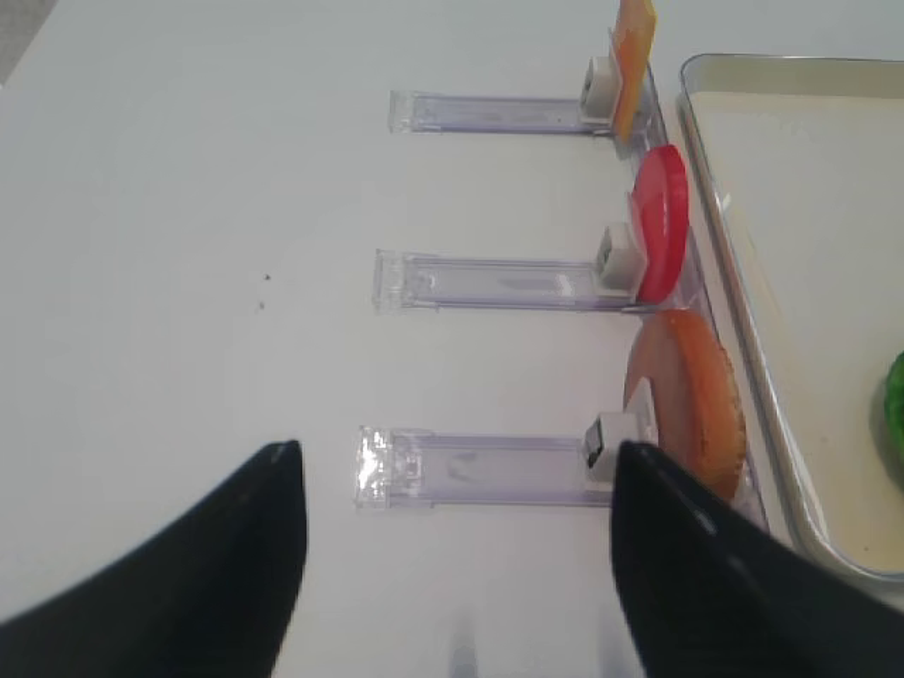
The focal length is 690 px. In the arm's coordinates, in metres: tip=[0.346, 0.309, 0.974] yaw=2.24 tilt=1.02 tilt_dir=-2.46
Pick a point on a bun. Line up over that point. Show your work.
Bun: at (688, 400)
Going straight down, the gripper lands at: (458, 675)
Offset right in the image ≈ 0.086 m
Offset up in the image ≈ 0.075 m
Image right, in the arm's axes = (cos(yaw), sin(yaw)) = (cos(2.24), sin(2.24)) = (-0.620, 0.784)
Image up, in the arm's axes = (-sin(yaw), cos(yaw)) = (-0.784, -0.620)
Move = offset right × image right + offset up × image up = 0.086 × (-0.620, 0.784) + 0.075 × (-0.784, -0.620) = (-0.112, 0.021) m
New position = tip + move = (0.346, 0.309) + (-0.112, 0.021) = (0.234, 0.330) m
Distance to move = √((-0.112)² + 0.021²) = 0.114 m
Lined up before the move (within 0.02 m)? 0.114 ≥ 0.02, so no
